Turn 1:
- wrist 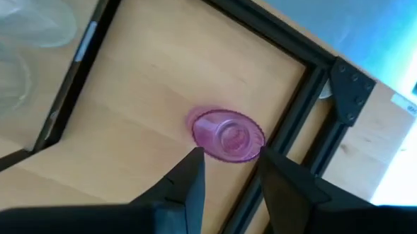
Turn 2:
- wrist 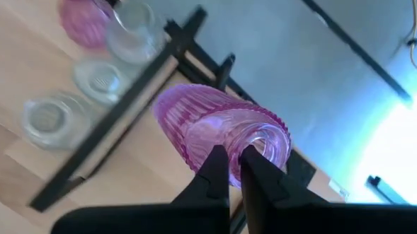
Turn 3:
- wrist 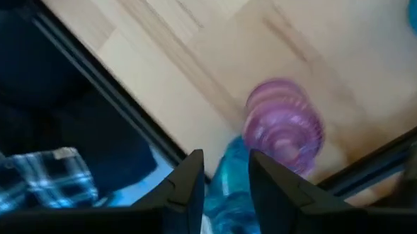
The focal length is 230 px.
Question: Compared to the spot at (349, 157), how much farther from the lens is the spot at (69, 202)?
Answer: 9.2 in

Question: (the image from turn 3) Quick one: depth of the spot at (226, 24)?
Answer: 9.5 in

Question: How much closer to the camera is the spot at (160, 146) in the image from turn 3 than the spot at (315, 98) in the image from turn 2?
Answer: 44.7 in

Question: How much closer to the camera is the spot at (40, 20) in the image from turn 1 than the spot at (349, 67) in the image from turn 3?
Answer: 1.6 in

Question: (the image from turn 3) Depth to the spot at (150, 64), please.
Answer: 10.9 in

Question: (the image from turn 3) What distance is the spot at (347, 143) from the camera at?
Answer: 9.7 in

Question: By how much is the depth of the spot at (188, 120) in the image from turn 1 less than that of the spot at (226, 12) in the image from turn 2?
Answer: 42.4 in

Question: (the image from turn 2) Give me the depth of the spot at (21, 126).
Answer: 10.5 in

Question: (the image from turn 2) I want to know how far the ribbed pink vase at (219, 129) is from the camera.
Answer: 4.7 in

